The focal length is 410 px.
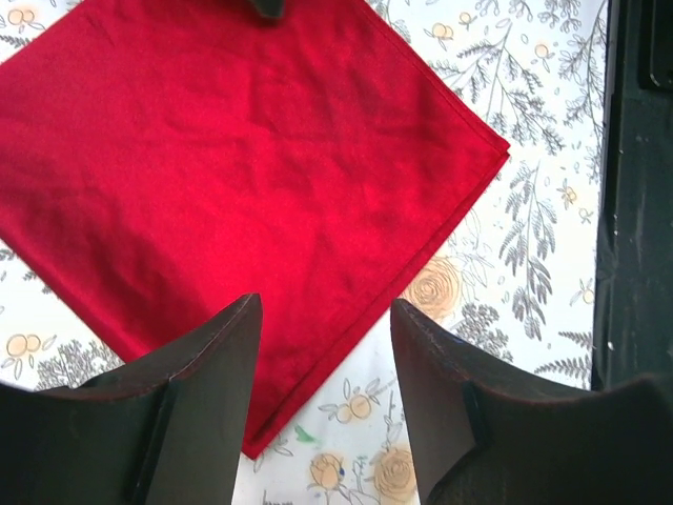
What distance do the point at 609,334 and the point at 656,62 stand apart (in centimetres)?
18.3

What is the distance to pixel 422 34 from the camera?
10.09 inches

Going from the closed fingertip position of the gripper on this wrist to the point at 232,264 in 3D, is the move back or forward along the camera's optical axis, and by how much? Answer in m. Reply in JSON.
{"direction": "forward", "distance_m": 0.077}

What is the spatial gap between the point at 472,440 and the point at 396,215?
184mm

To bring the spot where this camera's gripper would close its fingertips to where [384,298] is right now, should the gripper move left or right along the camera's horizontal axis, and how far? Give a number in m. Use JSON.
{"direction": "right", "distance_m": 0.033}

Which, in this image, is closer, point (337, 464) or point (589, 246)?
point (337, 464)

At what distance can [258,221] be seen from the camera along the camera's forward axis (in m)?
0.230

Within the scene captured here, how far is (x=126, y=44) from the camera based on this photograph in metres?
0.231

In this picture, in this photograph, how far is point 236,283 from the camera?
22.5 centimetres

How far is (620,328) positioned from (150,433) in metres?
0.284

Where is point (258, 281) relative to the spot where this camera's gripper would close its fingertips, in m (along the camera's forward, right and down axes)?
(0.077, -0.037, -0.004)

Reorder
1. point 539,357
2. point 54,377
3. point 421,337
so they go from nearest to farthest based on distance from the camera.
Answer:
1. point 421,337
2. point 54,377
3. point 539,357

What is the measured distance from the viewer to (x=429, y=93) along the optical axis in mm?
250

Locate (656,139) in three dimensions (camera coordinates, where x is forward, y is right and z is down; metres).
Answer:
(0.269, 0.217, -0.077)

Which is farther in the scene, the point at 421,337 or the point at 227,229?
the point at 227,229

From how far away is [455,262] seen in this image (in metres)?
0.244

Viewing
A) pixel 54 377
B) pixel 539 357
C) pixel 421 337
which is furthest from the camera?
pixel 539 357

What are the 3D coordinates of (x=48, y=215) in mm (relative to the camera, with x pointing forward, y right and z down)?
(218, -149, -22)

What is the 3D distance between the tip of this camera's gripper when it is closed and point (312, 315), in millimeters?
82

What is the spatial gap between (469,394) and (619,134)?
279mm

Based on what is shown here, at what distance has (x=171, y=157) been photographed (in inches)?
8.96

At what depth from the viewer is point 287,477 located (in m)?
0.221

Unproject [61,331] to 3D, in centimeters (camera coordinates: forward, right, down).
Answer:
(21.5, -14.1, 4.0)

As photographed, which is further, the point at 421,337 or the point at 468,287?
the point at 468,287

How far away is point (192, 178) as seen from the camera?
228 millimetres

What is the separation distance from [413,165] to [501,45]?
0.337 feet

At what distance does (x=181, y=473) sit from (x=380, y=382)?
171 mm
